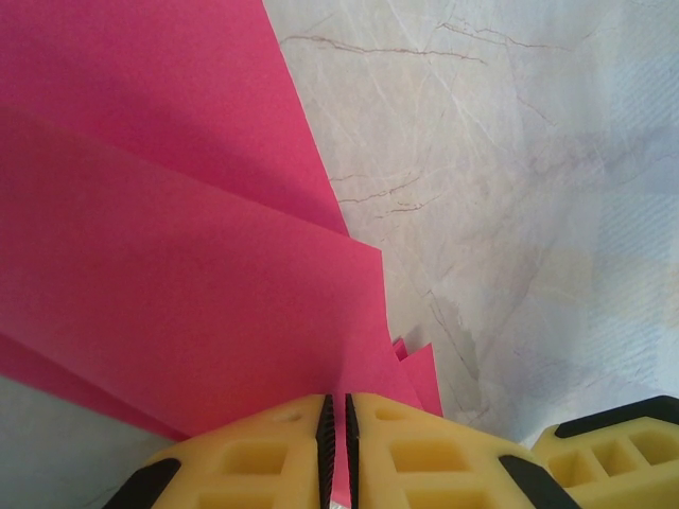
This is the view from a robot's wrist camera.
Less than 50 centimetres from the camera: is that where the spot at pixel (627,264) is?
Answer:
yep
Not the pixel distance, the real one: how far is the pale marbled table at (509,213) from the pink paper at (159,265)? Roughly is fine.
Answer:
approximately 11 centimetres
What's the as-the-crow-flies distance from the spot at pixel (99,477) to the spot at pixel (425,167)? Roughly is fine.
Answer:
approximately 9 centimetres
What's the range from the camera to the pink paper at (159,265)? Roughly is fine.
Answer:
approximately 7 centimetres
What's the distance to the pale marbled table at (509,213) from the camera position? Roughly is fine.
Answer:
approximately 13 centimetres
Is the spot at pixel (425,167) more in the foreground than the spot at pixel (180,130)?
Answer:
nope
